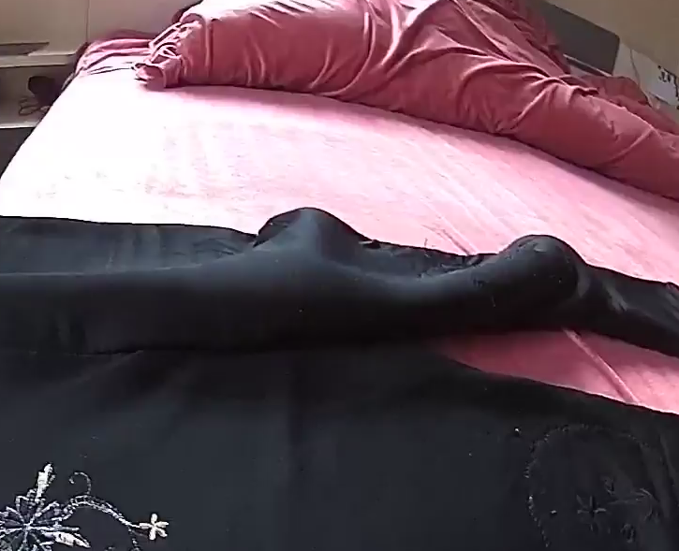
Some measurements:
Prompt: Which is further into the scene, pixel (634, 189) or pixel (377, 334)? Tell me briefly.
Response: That's pixel (634, 189).

Prompt: What's the camera's distance to pixel (48, 49)? Tell me briefly.
Response: It's roughly 137.3 cm from the lens.

Prompt: Give me the range from the camera to pixel (88, 36). Tell me briefly.
Response: It's roughly 148.4 cm from the lens.

Prompt: Please compute the straight-line distance between pixel (48, 49) and pixel (377, 334). Tell me briefly.
Response: 145.1 cm

